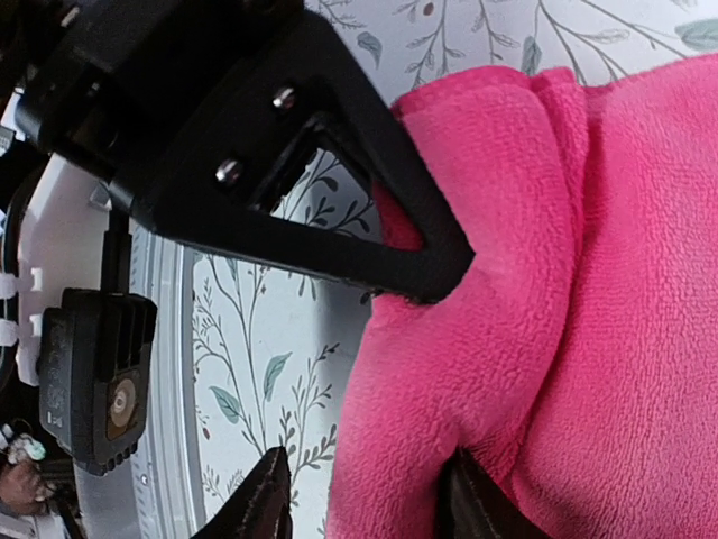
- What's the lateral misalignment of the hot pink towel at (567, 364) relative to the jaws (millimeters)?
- 51 mm to the right.
